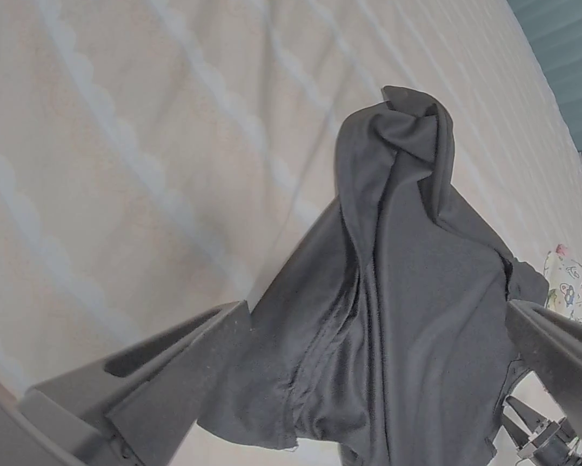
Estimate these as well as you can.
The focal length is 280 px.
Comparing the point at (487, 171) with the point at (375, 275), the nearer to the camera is the point at (375, 275).
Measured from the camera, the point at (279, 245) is 21.4 cm away.
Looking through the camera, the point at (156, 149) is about 17.8 cm away.
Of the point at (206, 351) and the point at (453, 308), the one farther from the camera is the point at (453, 308).
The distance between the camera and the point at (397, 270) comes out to 26.0 cm.
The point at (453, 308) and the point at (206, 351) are 30.5 cm apart.
